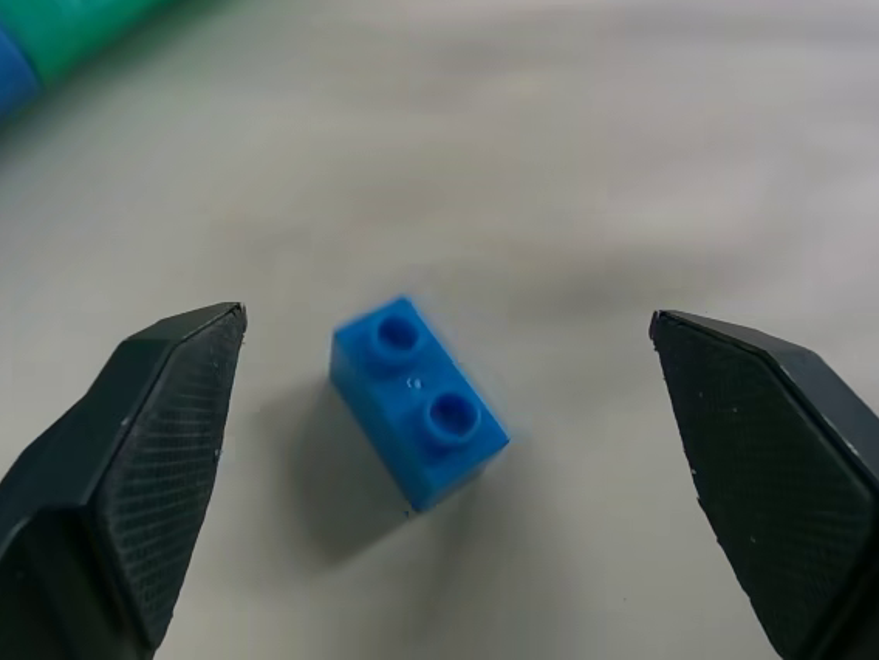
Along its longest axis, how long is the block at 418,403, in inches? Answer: 1.4in
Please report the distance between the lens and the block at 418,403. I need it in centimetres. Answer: 11.1cm
